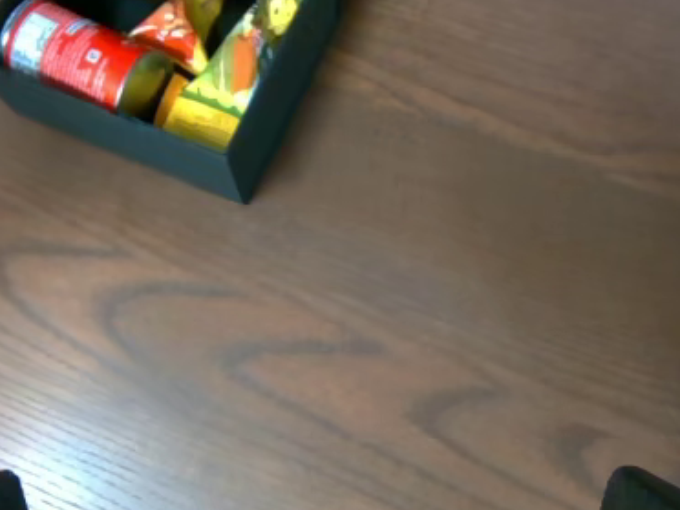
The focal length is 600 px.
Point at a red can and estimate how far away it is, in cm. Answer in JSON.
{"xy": [57, 46], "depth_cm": 39.5}
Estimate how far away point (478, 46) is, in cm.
46.5
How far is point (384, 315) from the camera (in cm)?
41.7
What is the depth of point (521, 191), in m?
0.435
